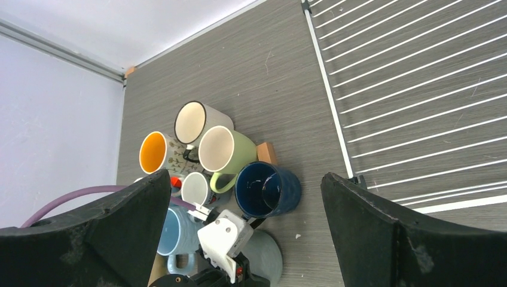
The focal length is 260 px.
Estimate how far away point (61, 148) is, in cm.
74.8
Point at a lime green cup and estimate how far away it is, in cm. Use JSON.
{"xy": [228, 149], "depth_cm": 47.1}
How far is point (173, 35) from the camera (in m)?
0.736
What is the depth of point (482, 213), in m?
0.319
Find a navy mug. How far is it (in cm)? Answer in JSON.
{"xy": [268, 185], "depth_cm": 47.5}
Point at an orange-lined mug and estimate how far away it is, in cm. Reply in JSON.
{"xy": [161, 152], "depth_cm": 54.0}
